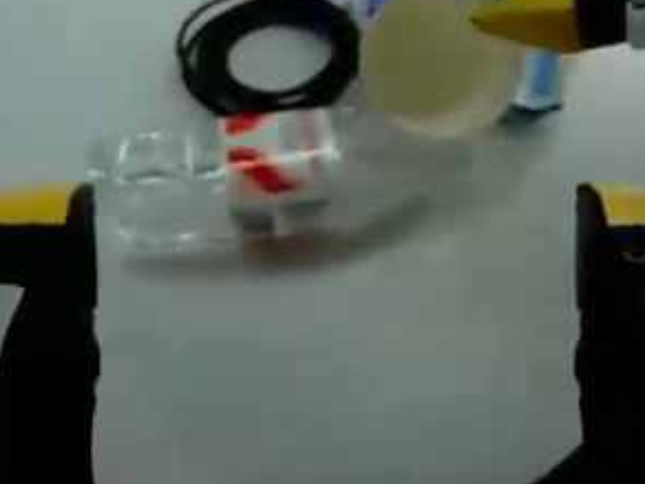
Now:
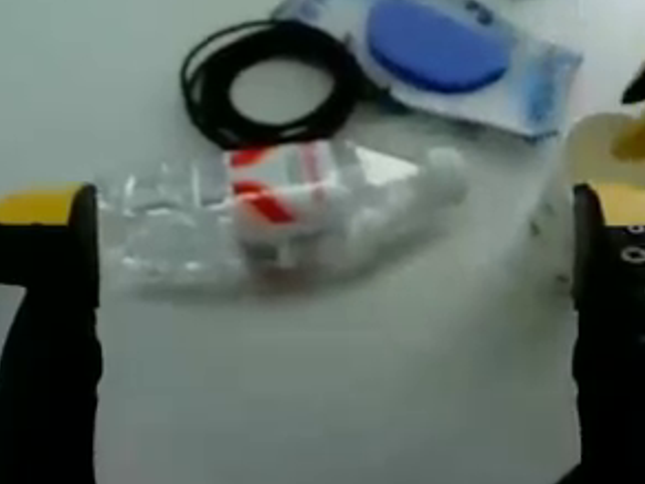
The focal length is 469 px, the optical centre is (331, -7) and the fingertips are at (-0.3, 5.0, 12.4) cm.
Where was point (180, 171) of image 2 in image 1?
[173, 138]
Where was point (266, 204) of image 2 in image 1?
[261, 172]
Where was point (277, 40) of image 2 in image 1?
[276, 7]
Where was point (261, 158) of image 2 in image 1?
[257, 125]
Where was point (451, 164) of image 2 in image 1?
[452, 134]
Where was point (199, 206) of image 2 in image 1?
[193, 174]
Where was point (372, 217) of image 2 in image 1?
[370, 187]
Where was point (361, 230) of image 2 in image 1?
[358, 201]
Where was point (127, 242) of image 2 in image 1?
[119, 211]
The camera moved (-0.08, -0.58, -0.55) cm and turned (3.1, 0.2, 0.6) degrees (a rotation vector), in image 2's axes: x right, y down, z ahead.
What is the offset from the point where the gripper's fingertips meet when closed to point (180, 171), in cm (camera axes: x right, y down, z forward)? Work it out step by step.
Match in image 1: (173, 138)
Lens distortion: too large to triangulate
Depth by eye ≈ 18.7 cm
Right of the camera ≈ -6.6 cm
Down from the camera ≈ 7.8 cm
Offset = (right, down, depth) - fingertips = (-6.6, 7.8, 18.7) - (-0.3, 5.0, 12.4) = (-6.3, 2.8, 6.3) cm
If I closed now, would that point be between the fingertips? no
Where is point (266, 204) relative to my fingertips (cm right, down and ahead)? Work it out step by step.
Match in image 1: (261, 172)
Lens distortion: too large to triangulate
Depth by eye ≈ 17.8 cm
Right of the camera ≈ -2.7 cm
Down from the camera ≈ 8.7 cm
Offset = (right, down, depth) - fingertips = (-2.7, 8.7, 17.8) - (-0.3, 5.0, 12.4) = (-2.4, 3.7, 5.4) cm
If I closed now, would that point be between the fingertips? no
